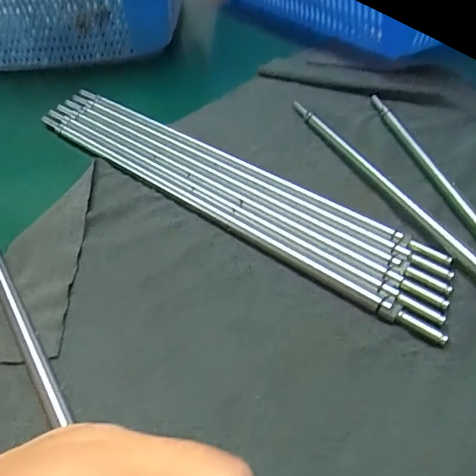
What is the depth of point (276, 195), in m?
0.247
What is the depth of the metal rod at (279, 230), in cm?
23.0
